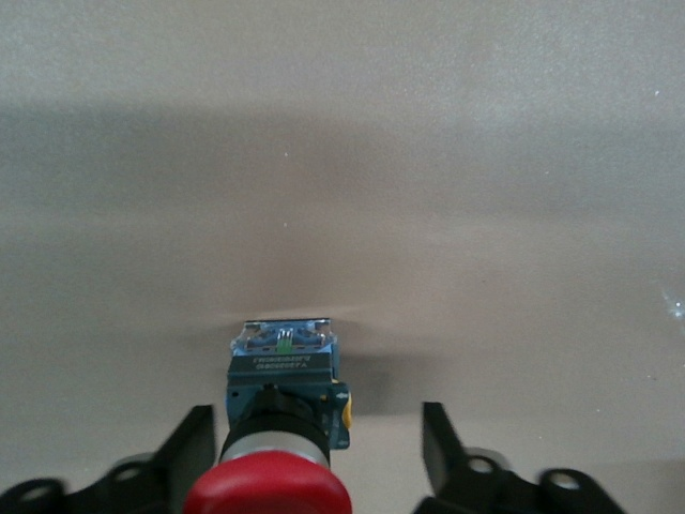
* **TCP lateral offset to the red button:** 8 mm to the left.
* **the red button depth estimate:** 90 mm.
